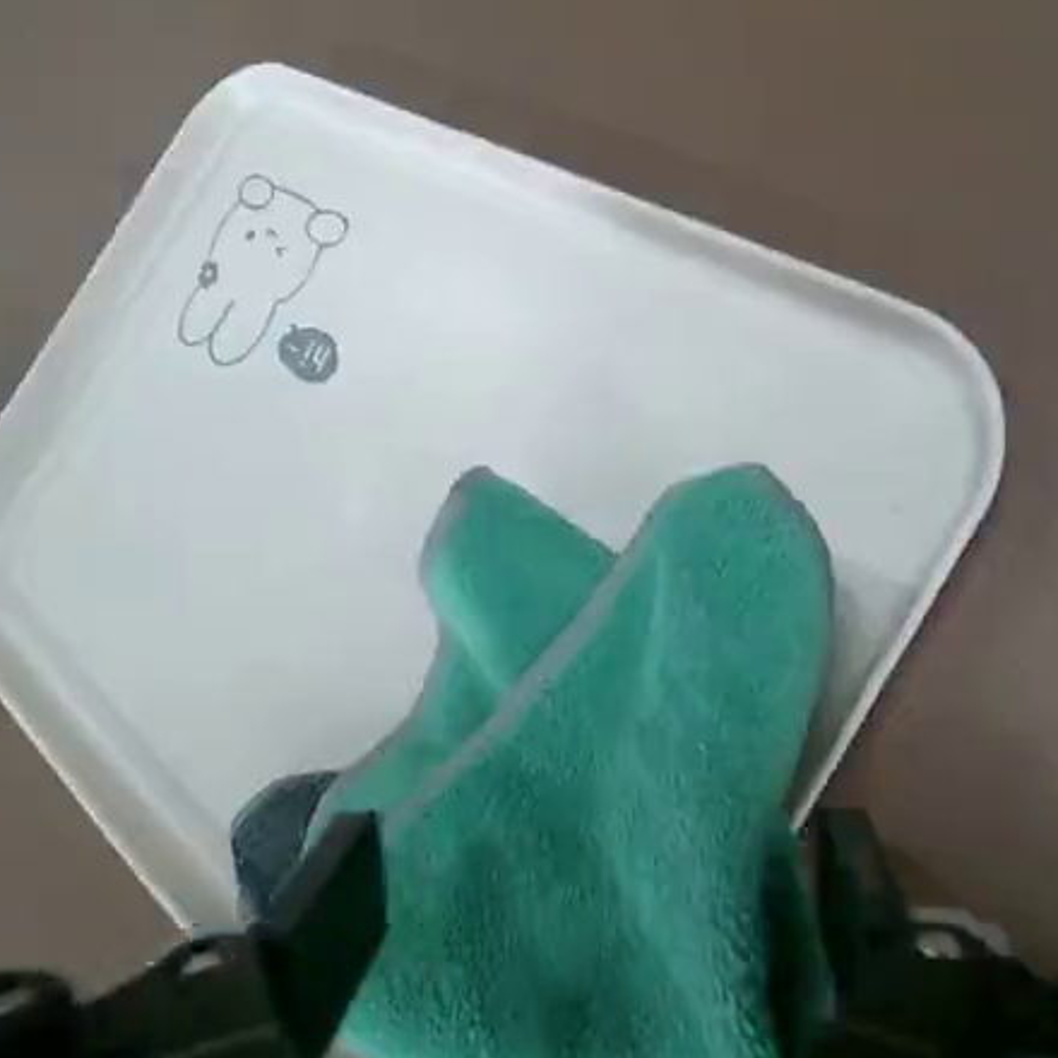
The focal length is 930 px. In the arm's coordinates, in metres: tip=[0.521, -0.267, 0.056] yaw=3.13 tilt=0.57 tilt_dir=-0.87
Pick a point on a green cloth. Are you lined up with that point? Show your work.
Green cloth: pixel (631, 739)
Where the gripper would land: (606, 830)
Gap right in the picture ≈ 0.002 m
Gap up in the picture ≈ 0.015 m
Picture right, in the arm's axes = (cos(yaw), sin(yaw)) = (cos(3.13), sin(3.13)) = (-1.000, 0.012)
Picture up, in the arm's axes = (-sin(yaw), cos(yaw)) = (-0.012, -1.000)
Move = gap right × picture right + gap up × picture up = 0.002 × (-1.000, 0.012) + 0.015 × (-0.012, -1.000) = (-0.002, -0.015) m
Goal = tip + move = (0.521, -0.267) + (-0.002, -0.015) = (0.519, -0.282) m
Length of the move = √((-0.002)² + (-0.015)²) = 0.015 m
Lined up (within 0.02 m)? 0.015 < 0.02, so yes
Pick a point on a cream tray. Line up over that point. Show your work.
Cream tray: pixel (369, 405)
Where the gripper would land: (606, 830)
Gap right in the picture ≈ -0.103 m
Gap up in the picture ≈ 0.115 m
Picture right, in the arm's axes = (cos(yaw), sin(yaw)) = (cos(3.13), sin(3.13)) = (-1.000, 0.012)
Picture up, in the arm's axes = (-sin(yaw), cos(yaw)) = (-0.012, -1.000)
Move = gap right × picture right + gap up × picture up = -0.103 × (-1.000, 0.012) + 0.115 × (-0.012, -1.000) = (0.102, -0.116) m
Goal = tip + move = (0.521, -0.267) + (0.102, -0.116) = (0.623, -0.383) m
Length of the move = √(0.102² + (-0.116)²) = 0.154 m
Lined up to begin with (within 0.02 m)? 0.154 ≥ 0.02, so no
